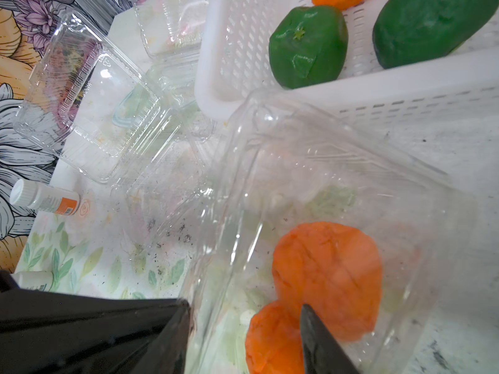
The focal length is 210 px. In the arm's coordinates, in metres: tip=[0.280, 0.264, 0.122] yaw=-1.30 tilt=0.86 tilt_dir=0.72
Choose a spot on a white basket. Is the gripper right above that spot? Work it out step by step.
White basket: pixel (492, 77)
Spot straight below the gripper: (285, 295)
Gap right in the image: about 0.107 m
Gap up in the image: about 0.091 m
Image right, in the arm's axes = (cos(yaw), sin(yaw)) = (cos(-1.30), sin(-1.30)) = (0.267, -0.964)
Image up, in the arm's axes = (-sin(yaw), cos(yaw)) = (0.964, 0.267)
Move = gap right * image right + gap up * image up = 0.107 * (0.267, -0.964) + 0.091 * (0.964, 0.267) = (0.116, -0.079) m
Goal = tip + move = (0.280, 0.264) + (0.116, -0.079) = (0.396, 0.185) m
Distance to move = sqrt(0.116^2 + (-0.079)^2) = 0.140 m
Lined up (within 0.02 m)? 0.140 >= 0.02, so no
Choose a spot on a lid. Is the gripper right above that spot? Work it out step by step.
Lid: pixel (22, 195)
Spot straight below the gripper: (285, 295)
Gap right in the image: about -0.397 m
Gap up in the image: about 0.109 m
Image right, in the arm's axes = (cos(yaw), sin(yaw)) = (cos(-1.30), sin(-1.30)) = (0.267, -0.964)
Image up, in the arm's axes = (-sin(yaw), cos(yaw)) = (0.964, 0.267)
Move = gap right * image right + gap up * image up = -0.397 * (0.267, -0.964) + 0.109 * (0.964, 0.267) = (-0.001, 0.412) m
Goal = tip + move = (0.280, 0.264) + (-0.001, 0.412) = (0.279, 0.676) m
Distance to move = sqrt((-0.001)^2 + 0.412^2) = 0.412 m
Lined up (within 0.02 m)? 0.412 >= 0.02, so no
